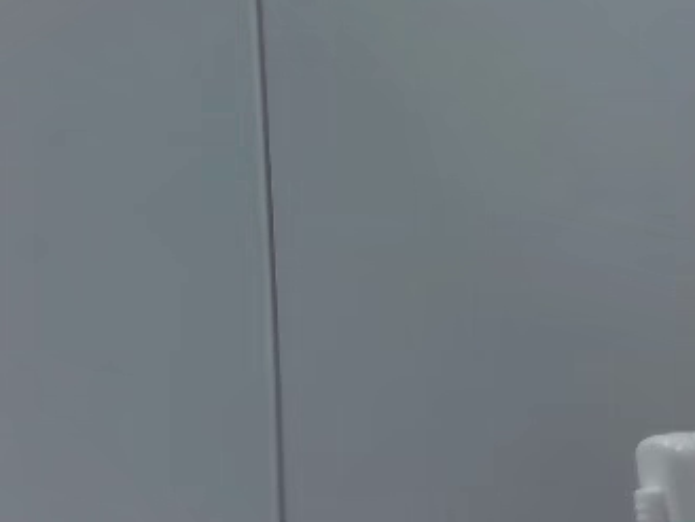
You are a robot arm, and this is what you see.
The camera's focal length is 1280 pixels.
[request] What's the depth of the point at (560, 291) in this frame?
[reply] 41.5 centimeters.
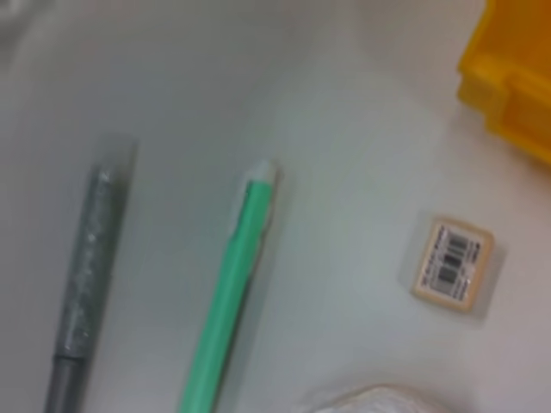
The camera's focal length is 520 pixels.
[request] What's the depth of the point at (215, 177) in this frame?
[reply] 22.9 centimeters.
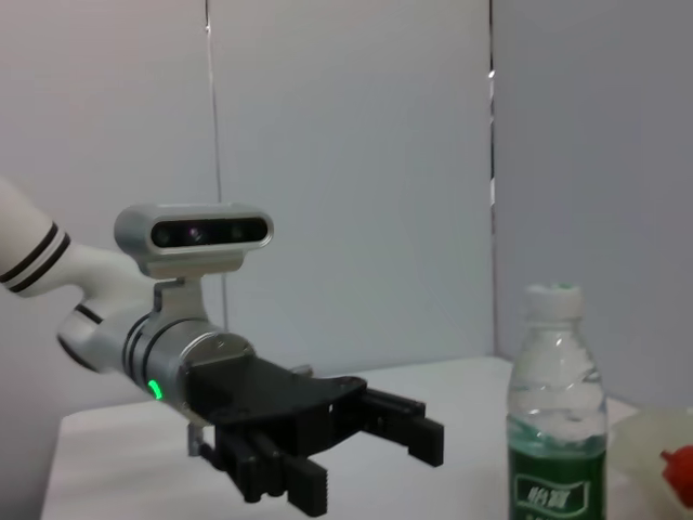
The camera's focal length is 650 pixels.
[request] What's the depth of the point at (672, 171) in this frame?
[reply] 66.5 centimeters.
